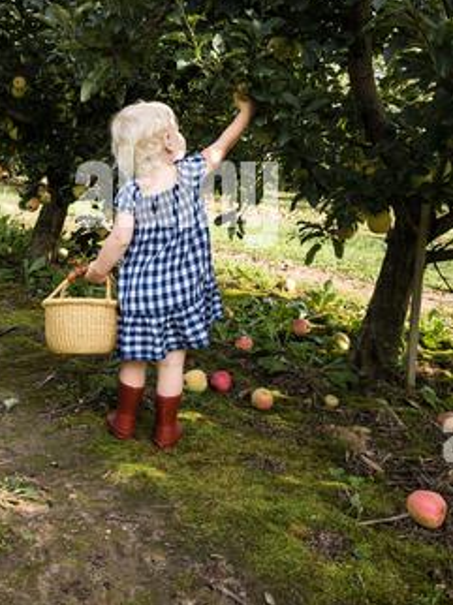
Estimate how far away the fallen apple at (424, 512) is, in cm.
233.8
